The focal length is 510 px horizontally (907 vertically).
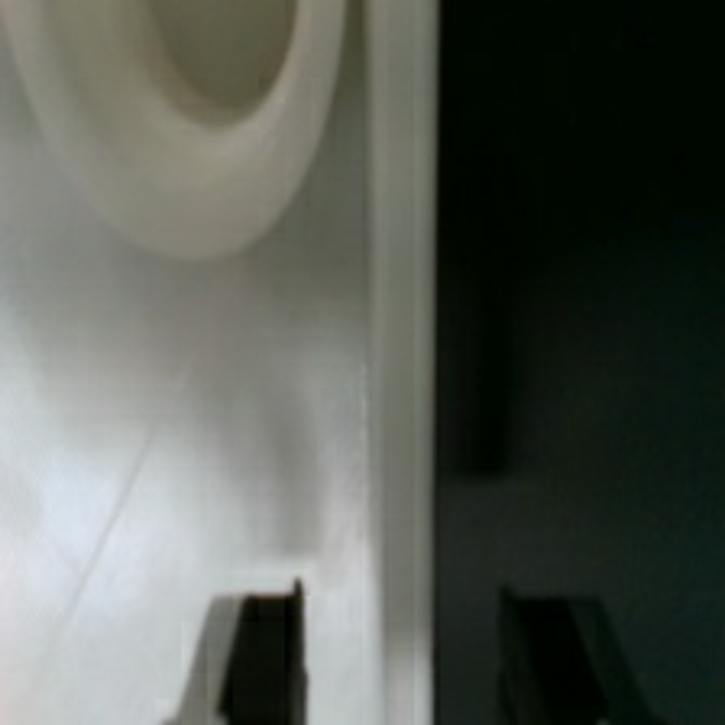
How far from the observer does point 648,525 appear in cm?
10.2

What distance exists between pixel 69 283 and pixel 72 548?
0.095 ft

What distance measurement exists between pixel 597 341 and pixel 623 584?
0.105 ft

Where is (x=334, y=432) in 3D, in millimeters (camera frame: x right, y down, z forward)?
(-6, 8, 93)

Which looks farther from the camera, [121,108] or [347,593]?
[347,593]

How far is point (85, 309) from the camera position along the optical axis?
8.6cm

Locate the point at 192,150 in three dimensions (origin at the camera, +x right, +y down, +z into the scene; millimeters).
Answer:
(-27, -18, 79)

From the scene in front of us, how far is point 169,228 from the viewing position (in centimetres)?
8.1

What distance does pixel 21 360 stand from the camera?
3.40 inches

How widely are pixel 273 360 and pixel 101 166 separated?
3.1 cm

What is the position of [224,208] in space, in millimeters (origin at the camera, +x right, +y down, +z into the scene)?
(-23, -13, 81)

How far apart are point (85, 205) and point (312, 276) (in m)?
0.036

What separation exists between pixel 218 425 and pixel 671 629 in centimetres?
9.5

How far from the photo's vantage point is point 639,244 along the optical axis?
0.291 ft

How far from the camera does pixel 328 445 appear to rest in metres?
0.093

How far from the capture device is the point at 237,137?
3.12 inches

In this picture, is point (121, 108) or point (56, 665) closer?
point (121, 108)

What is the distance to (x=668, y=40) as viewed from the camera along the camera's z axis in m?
0.081

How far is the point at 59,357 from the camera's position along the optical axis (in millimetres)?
87

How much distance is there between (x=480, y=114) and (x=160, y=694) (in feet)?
0.286
